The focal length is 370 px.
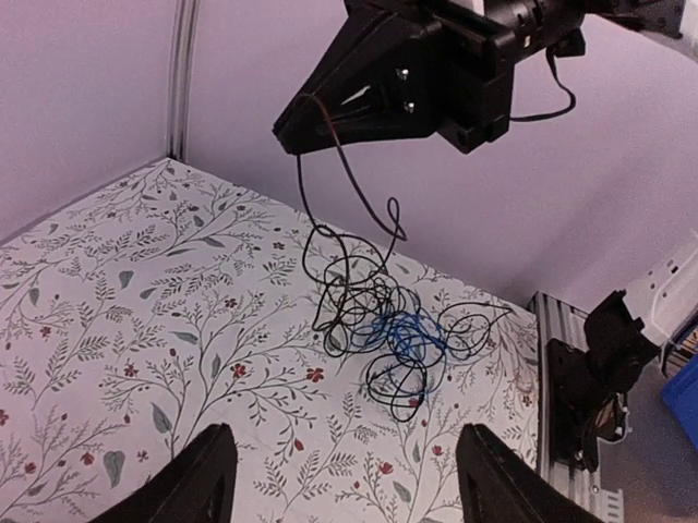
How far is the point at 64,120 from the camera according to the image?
1.364 ft

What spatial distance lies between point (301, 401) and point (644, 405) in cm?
49.7

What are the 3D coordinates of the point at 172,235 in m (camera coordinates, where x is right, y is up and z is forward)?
(-0.234, 0.028, 0.467)

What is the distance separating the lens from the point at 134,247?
0.429m

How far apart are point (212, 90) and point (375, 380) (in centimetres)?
55.9

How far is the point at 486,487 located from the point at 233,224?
0.496 meters

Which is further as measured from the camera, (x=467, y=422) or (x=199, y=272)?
(x=199, y=272)

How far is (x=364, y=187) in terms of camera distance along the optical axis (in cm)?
59.5

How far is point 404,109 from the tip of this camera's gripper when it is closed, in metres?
0.151

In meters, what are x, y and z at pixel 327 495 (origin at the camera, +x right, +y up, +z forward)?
(-0.015, -0.195, 0.261)

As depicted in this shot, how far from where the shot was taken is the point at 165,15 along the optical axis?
0.493 metres

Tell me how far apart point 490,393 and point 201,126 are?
654 millimetres

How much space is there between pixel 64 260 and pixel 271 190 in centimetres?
38.1

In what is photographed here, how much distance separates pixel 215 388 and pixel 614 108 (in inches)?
23.32

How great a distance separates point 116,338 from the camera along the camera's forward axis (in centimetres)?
32.2

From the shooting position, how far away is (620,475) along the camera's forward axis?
304mm

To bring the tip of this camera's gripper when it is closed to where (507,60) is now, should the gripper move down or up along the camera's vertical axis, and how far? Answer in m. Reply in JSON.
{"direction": "up", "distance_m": 0.136}

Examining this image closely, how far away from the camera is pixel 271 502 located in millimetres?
244

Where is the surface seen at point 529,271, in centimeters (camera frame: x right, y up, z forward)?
(30.1, -2.5, 56.0)

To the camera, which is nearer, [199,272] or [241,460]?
[241,460]

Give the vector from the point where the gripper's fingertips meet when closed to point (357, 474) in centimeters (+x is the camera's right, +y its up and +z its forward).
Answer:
(0.9, -13.5, 18.8)

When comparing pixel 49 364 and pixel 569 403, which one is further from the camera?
pixel 569 403

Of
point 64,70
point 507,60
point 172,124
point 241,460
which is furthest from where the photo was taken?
point 172,124

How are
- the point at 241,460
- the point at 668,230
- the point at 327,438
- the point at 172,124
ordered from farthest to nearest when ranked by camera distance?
the point at 172,124, the point at 668,230, the point at 327,438, the point at 241,460

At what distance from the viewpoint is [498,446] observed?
0.251 feet

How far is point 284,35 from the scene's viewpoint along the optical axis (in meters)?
0.507

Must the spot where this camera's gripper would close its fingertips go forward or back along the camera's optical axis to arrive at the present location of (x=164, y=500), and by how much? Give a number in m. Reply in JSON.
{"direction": "back", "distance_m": 0.038}
